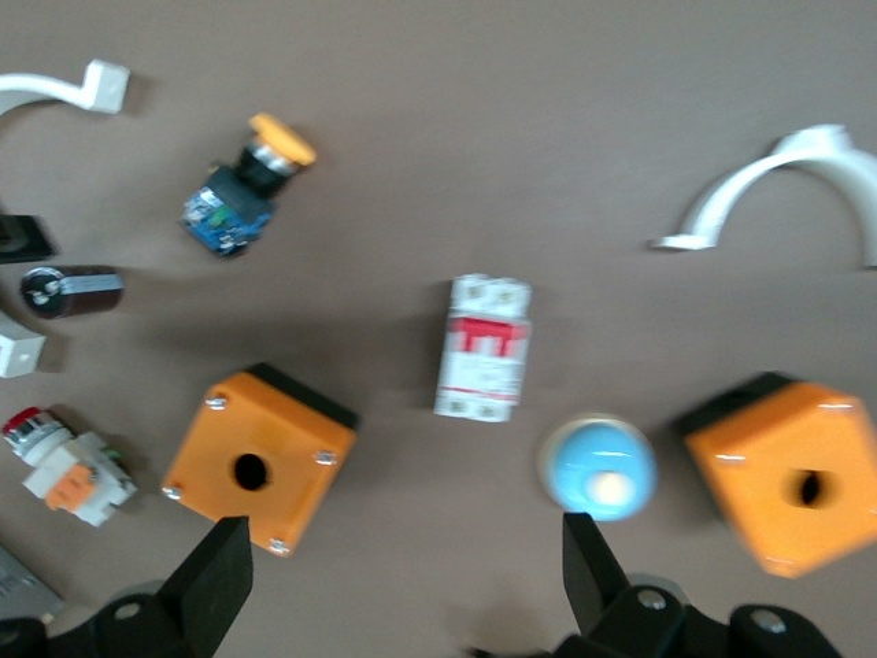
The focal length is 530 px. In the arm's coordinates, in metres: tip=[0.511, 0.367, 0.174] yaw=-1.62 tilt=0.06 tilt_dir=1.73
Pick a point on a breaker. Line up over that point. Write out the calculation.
Breaker: pixel (483, 348)
Spot straight below the gripper: (438, 390)
Offset right in the picture ≈ 0.026 m
Offset up in the picture ≈ 0.037 m
Picture right, in the arm's axes = (cos(yaw), sin(yaw)) = (cos(-1.62), sin(-1.62)) = (-0.049, -0.999)
Picture up, in the arm's axes = (-sin(yaw), cos(yaw)) = (0.999, -0.049)
Move = offset right × picture right + offset up × picture up = 0.026 × (-0.049, -0.999) + 0.037 × (0.999, -0.049) = (0.036, -0.028) m
Target = tip + move = (0.511, 0.367) + (0.036, -0.028) = (0.547, 0.339) m
Length of the move = √(0.036² + (-0.028)²) = 0.046 m
Lined up already (within 0.02 m)? 0.046 ≥ 0.02, so no
